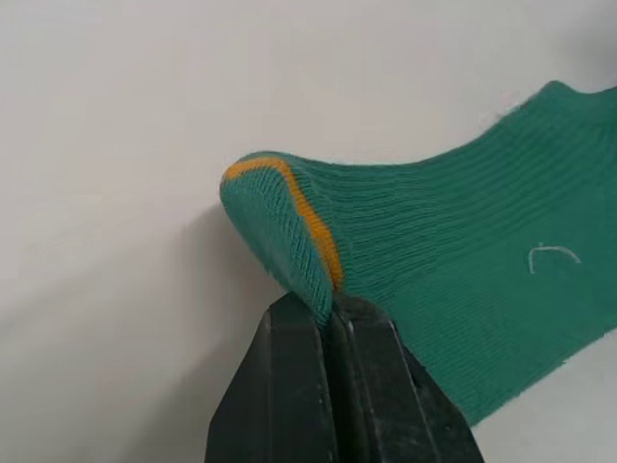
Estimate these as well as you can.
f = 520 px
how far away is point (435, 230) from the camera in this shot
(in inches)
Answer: 5.5 inches, roughly.
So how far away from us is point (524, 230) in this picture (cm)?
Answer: I'd say 15.6 centimetres.
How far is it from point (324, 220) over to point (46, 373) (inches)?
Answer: That's roughly 2.7 inches.
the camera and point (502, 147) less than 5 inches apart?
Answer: no
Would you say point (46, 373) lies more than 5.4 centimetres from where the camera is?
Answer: yes
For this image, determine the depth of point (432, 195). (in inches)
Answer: The camera is 5.8 inches from point (432, 195).
